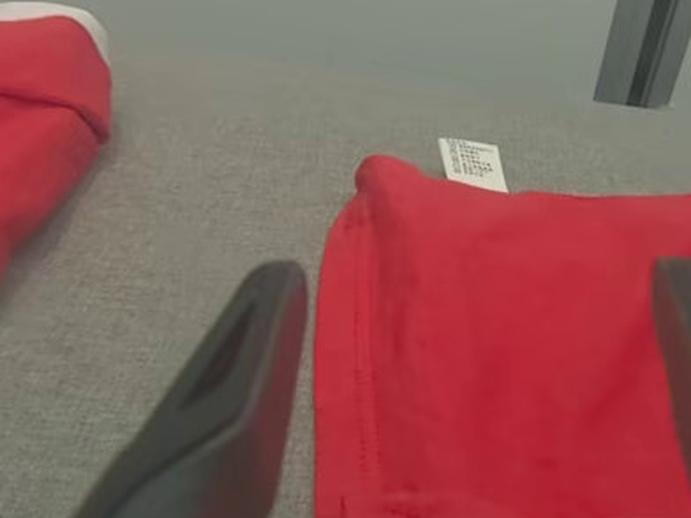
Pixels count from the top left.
The camera's distance to the spot at (x=429, y=14) comes out to 71 cm.
The spot at (x=96, y=231) has a depth from the camera of 30 cm.
The camera's distance to the spot at (x=337, y=339) comes out to 26 cm.
Along the camera's viewing axis, the spot at (x=476, y=499) is 21 cm out.
In this image, the depth of the spot at (x=399, y=362) is roughly 25 cm.
The distance separating the spot at (x=476, y=499) and the spot at (x=399, y=362) is roughly 5 cm.
Measured from the camera, the spot at (x=471, y=330) is 25 cm away.
